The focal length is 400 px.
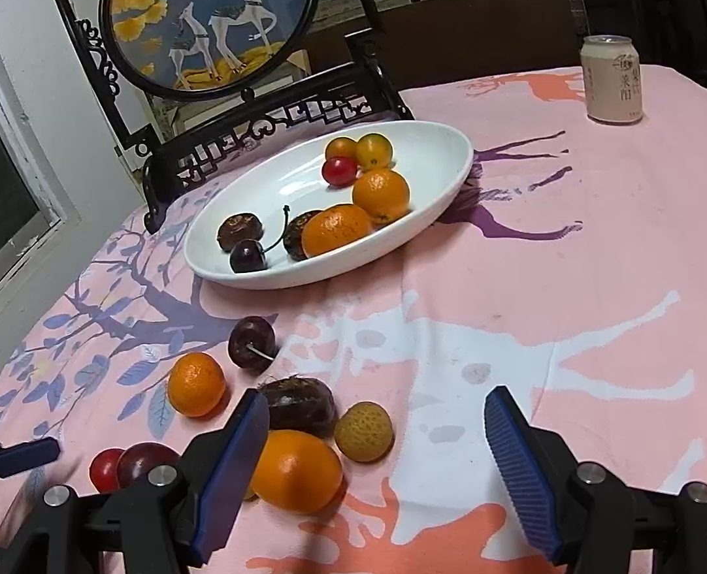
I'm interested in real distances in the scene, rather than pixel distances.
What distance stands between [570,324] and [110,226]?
1.51m

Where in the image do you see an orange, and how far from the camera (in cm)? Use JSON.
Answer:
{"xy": [296, 469], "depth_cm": 14.2}

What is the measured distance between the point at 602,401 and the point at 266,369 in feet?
0.58

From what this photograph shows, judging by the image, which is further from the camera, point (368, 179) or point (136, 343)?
point (136, 343)

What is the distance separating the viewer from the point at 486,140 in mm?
369

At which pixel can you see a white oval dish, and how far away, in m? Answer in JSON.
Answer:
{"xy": [438, 152], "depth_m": 0.339}

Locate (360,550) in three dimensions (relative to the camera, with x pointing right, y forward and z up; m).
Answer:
(0.001, 0.133, -0.103)

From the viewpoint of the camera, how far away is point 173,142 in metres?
0.52

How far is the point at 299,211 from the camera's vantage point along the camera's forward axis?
14.50 inches

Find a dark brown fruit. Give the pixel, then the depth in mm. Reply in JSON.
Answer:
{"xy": [299, 406], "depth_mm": 166}

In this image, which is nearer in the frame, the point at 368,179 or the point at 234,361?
the point at 234,361

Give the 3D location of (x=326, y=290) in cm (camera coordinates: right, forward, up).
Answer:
(-1.8, 26.5, -0.3)

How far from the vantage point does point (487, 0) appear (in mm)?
866

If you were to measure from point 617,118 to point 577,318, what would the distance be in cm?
28.0

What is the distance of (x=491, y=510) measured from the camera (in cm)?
12.8

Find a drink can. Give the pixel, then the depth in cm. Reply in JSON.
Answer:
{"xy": [611, 78], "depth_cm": 29.5}

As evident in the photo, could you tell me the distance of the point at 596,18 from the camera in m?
0.74

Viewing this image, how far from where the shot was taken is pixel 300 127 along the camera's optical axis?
1.781 feet

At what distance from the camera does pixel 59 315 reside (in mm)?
429

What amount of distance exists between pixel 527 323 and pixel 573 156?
0.20 m

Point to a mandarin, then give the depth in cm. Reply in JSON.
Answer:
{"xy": [197, 385], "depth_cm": 20.5}

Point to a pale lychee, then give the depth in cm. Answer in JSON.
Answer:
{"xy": [362, 430], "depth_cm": 15.7}

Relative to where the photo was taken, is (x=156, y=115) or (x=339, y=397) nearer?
(x=339, y=397)
